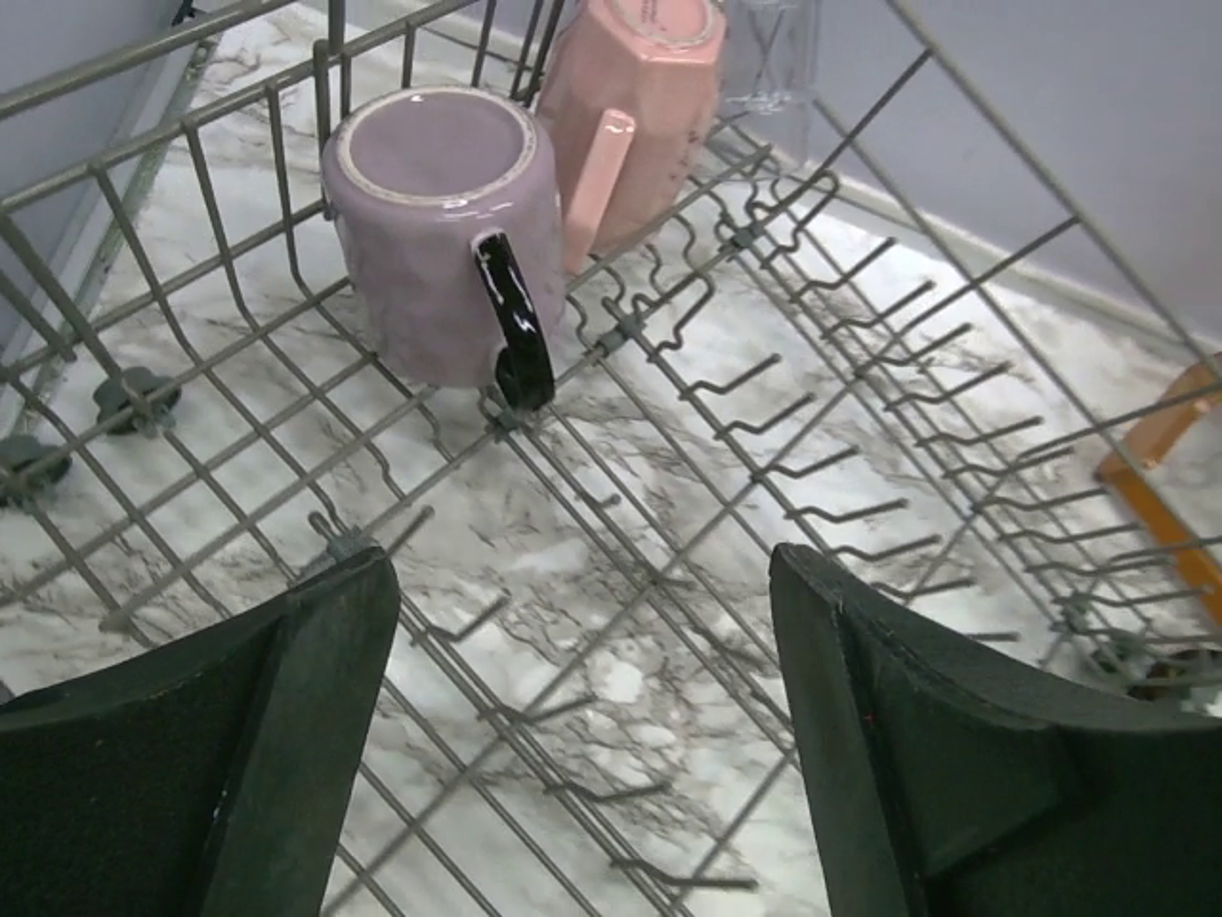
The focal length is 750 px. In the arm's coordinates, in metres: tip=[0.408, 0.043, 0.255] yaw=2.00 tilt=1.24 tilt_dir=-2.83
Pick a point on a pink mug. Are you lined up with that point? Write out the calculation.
Pink mug: at (631, 85)
Where the gripper would land if lowered vertically: (434, 664)
Error right in the picture: about 0.043 m
Error up in the picture: about 0.217 m
Picture right, in the arm's axes = (cos(yaw), sin(yaw)) = (cos(2.00), sin(2.00)) = (-0.416, 0.909)
Picture up, in the arm's axes = (-sin(yaw), cos(yaw)) = (-0.909, -0.416)
Move = error right * picture right + error up * picture up = 0.043 * (-0.416, 0.909) + 0.217 * (-0.909, -0.416) = (-0.215, -0.051) m
Goal = tip + move = (0.408, 0.043) + (-0.215, -0.051) = (0.193, -0.008) m
Distance to move = sqrt((-0.215)^2 + (-0.051)^2) = 0.221 m
Lined up (within 0.02 m)? 0.221 >= 0.02, so no
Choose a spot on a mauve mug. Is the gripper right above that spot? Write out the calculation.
Mauve mug: at (440, 172)
Where the gripper would land if lowered vertically: (434, 664)
Error right in the picture: about -0.029 m
Error up in the picture: about 0.151 m
Picture right, in the arm's axes = (cos(yaw), sin(yaw)) = (cos(2.00), sin(2.00)) = (-0.416, 0.909)
Picture up, in the arm's axes = (-sin(yaw), cos(yaw)) = (-0.909, -0.416)
Move = error right * picture right + error up * picture up = -0.029 * (-0.416, 0.909) + 0.151 * (-0.909, -0.416) = (-0.125, -0.089) m
Goal = tip + move = (0.408, 0.043) + (-0.125, -0.089) = (0.283, -0.046) m
Distance to move = sqrt((-0.125)^2 + (-0.089)^2) = 0.153 m
Lined up (within 0.02 m)? 0.153 >= 0.02, so no
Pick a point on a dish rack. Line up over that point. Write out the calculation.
Dish rack: at (783, 373)
Where the gripper would land if lowered vertically: (434, 664)
Error right in the picture: about 0.203 m
Error up in the picture: about 0.184 m
Picture right, in the arm's axes = (cos(yaw), sin(yaw)) = (cos(2.00), sin(2.00)) = (-0.416, 0.909)
Picture up, in the arm's axes = (-sin(yaw), cos(yaw)) = (-0.909, -0.416)
Move = error right * picture right + error up * picture up = 0.203 * (-0.416, 0.909) + 0.184 * (-0.909, -0.416) = (-0.252, 0.108) m
Goal = tip + move = (0.408, 0.043) + (-0.252, 0.108) = (0.156, 0.151) m
Distance to move = sqrt((-0.252)^2 + 0.108^2) = 0.274 m
Lined up before the move (within 0.02 m)? 0.274 >= 0.02, so no
